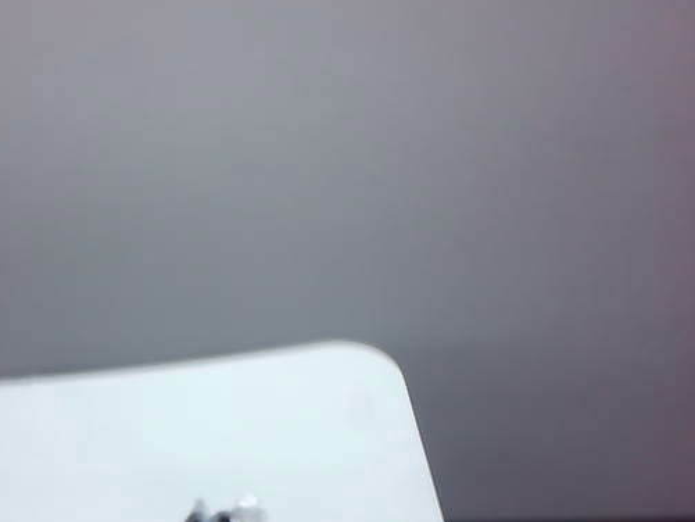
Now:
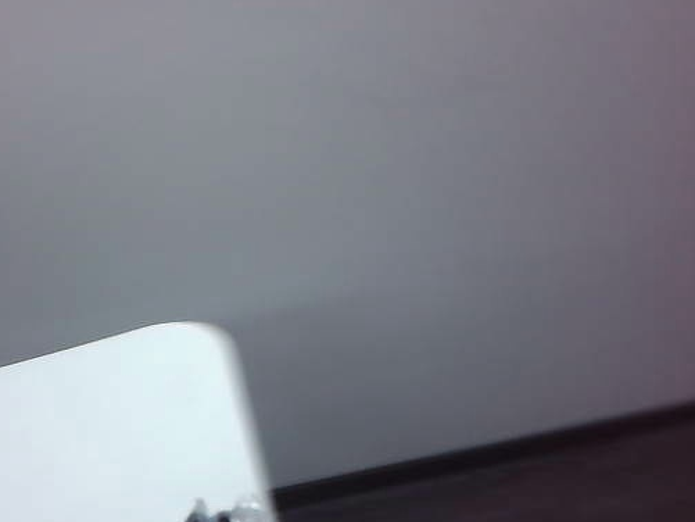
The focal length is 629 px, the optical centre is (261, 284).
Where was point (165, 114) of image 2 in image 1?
[343, 139]
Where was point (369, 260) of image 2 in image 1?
[536, 303]
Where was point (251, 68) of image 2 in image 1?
[436, 98]
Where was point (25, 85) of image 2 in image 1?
[218, 104]
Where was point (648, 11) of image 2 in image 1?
out of view
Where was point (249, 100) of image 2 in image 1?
[428, 130]
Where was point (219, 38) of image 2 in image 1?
[408, 67]
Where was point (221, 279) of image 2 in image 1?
[375, 305]
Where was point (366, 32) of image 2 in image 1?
[564, 67]
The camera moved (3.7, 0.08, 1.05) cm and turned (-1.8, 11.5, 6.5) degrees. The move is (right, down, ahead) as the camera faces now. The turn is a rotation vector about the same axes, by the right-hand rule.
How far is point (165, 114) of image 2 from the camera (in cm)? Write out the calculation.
Match in image 1: (343, 139)
Lens distortion: small
Without the rotation = (343, 139) rotated by (1.8, -11.5, -6.5) degrees = (198, 117)
Parallax in x = 198 − 165 = 33 px
Pixels from centre = 198 − 261 = -63 px
Depth = (focal length × move right − pixels from centre × move ahead) / parallax = (629 × 3.7 − (-63) × 1.05) / 33 = (2327.3 − (-66.15)) / 33 = 2393.45 / 33 = 72.5 cm
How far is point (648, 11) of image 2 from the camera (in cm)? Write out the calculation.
Match in image 1: out of view, so can't triangulate
Depth ≈ 77.9 cm
